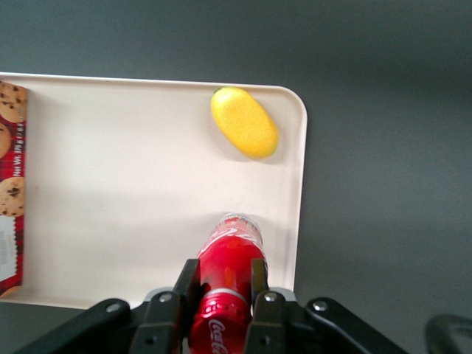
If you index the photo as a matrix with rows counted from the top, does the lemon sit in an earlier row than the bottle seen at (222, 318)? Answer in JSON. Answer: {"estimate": "yes"}
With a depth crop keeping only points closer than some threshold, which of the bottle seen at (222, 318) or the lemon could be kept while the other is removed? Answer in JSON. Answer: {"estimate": "the bottle"}
